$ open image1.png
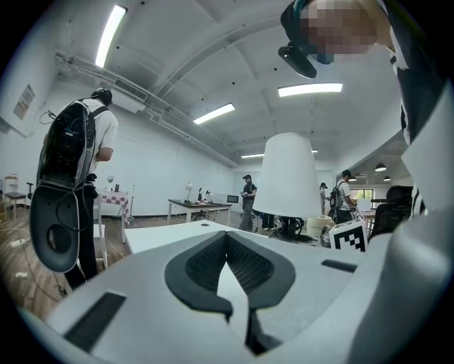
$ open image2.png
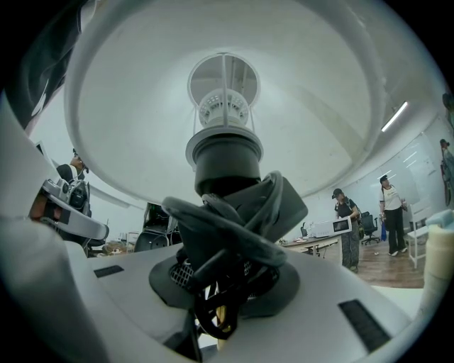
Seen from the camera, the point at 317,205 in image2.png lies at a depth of 351 cm.
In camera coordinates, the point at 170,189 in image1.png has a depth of 337 cm.
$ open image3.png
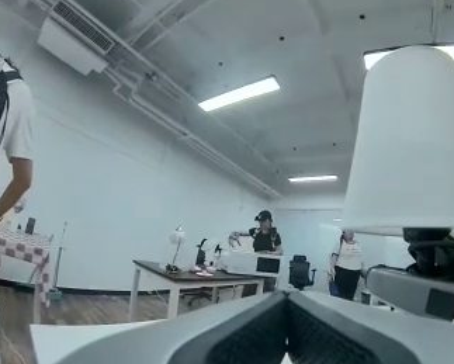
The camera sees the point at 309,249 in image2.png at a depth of 245 cm.
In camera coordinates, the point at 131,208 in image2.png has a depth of 248 cm.
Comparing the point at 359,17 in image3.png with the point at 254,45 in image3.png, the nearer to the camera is the point at 359,17 in image3.png.
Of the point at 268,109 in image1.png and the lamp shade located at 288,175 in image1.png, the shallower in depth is the lamp shade located at 288,175 in image1.png.
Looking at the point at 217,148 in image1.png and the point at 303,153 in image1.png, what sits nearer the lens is the point at 303,153 in image1.png.
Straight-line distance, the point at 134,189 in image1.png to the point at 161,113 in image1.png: 222 cm.
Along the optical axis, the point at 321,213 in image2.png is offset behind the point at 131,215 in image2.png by 91 cm.
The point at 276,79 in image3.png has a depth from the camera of 213 cm.
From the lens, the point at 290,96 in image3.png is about 345 cm away.
